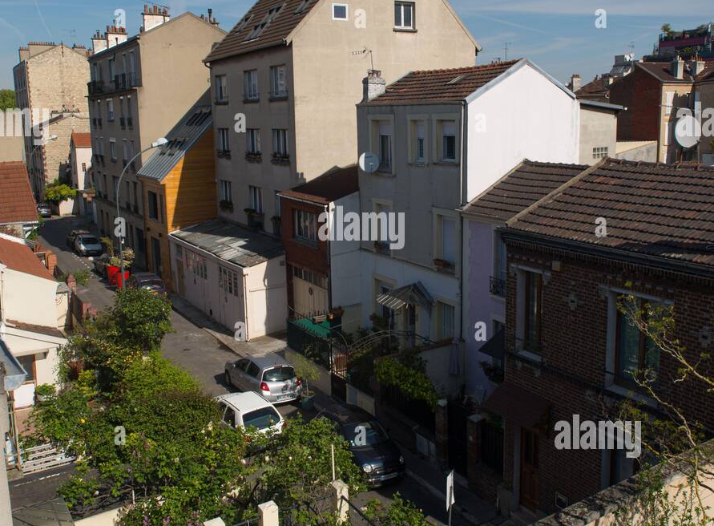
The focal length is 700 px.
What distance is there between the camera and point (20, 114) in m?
60.1

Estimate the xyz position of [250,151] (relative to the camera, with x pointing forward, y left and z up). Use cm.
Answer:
(3277, 501, 526)

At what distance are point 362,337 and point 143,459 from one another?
1329 centimetres

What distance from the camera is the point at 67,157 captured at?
68.6m

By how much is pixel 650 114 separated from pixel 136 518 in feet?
165

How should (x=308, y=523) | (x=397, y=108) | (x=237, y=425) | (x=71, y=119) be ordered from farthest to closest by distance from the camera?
(x=71, y=119)
(x=397, y=108)
(x=237, y=425)
(x=308, y=523)

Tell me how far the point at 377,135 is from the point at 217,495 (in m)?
15.6

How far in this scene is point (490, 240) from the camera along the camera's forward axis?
63.4 feet

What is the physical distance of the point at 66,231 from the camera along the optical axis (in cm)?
5547

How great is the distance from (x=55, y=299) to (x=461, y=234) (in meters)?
13.0

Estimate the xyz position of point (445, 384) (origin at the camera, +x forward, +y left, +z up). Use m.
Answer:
(20.63, -2.64, -3.61)

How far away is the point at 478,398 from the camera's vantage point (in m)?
20.0

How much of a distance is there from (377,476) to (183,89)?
30.4m

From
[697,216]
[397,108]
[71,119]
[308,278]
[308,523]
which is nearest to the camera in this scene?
[308,523]

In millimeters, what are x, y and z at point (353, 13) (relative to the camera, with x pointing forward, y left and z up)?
(29095, 132, 10427)

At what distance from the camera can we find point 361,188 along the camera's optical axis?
24867 millimetres

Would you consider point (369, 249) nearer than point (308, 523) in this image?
No

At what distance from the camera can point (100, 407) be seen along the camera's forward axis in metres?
17.2

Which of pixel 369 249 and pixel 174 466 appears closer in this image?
pixel 174 466

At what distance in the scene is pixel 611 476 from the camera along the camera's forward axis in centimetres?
1341

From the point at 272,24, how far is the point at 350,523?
2518cm

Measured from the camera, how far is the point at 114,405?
14.2m

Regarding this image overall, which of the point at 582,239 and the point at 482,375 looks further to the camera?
the point at 482,375
